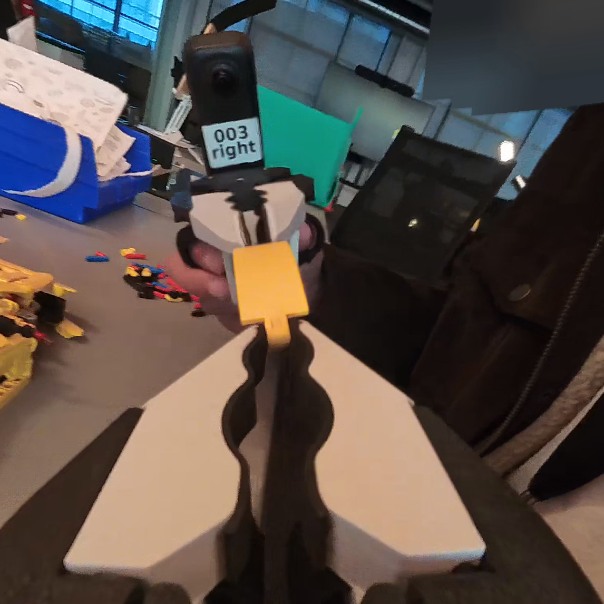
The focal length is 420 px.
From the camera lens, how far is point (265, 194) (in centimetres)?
25.5

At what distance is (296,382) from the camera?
34.9cm

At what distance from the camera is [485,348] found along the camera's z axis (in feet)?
1.068

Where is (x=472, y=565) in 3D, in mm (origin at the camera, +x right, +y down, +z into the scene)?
(26, 40, 60)

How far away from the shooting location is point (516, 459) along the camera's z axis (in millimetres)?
279

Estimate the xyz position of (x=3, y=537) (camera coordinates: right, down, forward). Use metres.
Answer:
(-0.048, 0.038, 0.061)

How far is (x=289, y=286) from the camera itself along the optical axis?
0.157 meters

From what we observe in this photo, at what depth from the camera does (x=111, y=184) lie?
558 millimetres

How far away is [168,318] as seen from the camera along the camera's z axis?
15.76 inches

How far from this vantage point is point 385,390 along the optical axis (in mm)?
100

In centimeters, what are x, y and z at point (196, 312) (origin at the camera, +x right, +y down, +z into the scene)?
(-10.7, 1.4, 42.3)

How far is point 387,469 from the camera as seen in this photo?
0.251 feet

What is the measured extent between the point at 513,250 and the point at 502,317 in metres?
0.054

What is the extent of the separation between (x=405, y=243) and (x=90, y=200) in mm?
985

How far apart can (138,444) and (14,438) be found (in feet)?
0.610
